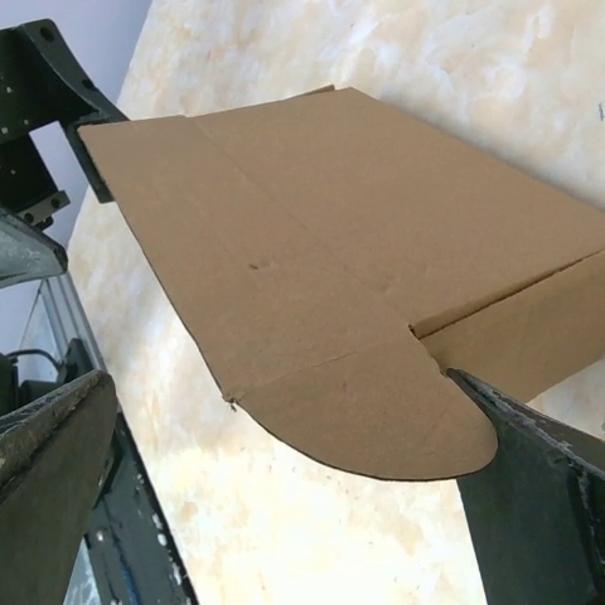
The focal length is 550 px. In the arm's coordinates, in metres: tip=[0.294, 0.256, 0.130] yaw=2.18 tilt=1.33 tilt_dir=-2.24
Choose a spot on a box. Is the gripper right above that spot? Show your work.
Box: pixel (368, 259)
Where the gripper would land: (499, 416)
Error right in the picture ≈ 0.017 m (as if seen from straight overhead; perspective puts the point's pixel left of the landing spot)
Error up in the picture ≈ 0.037 m
Picture right, in the arm's axes = (cos(yaw), sin(yaw)) = (cos(2.18), sin(2.18)) = (-0.572, 0.820)
Picture up, in the arm's axes = (-sin(yaw), cos(yaw)) = (-0.820, -0.572)
Move = error right × picture right + error up × picture up = 0.017 × (-0.572, 0.820) + 0.037 × (-0.820, -0.572) = (-0.040, -0.007) m
New position = tip + move = (0.294, 0.256) + (-0.040, -0.007) = (0.254, 0.249) m
Length of the move = √((-0.040)² + (-0.007)²) = 0.041 m
Lined up (within 0.02 m)? 0.041 ≥ 0.02, so no
